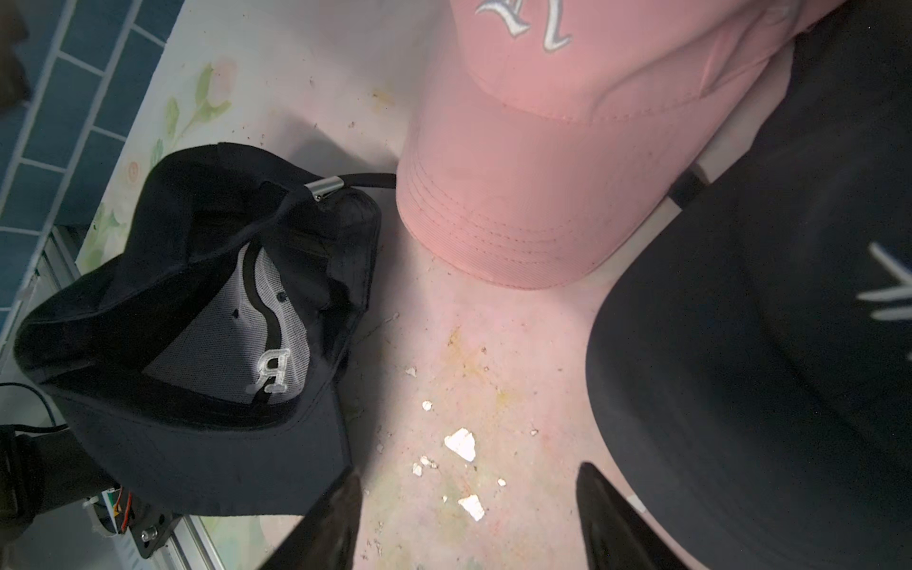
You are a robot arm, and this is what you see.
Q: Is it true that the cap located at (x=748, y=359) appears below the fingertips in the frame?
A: no
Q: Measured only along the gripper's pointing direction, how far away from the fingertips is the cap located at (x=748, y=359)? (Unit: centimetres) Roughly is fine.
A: 5 centimetres
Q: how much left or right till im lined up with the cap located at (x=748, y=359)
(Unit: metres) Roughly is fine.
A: 0.12 metres to the right
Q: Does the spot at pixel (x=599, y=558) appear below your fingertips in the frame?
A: yes
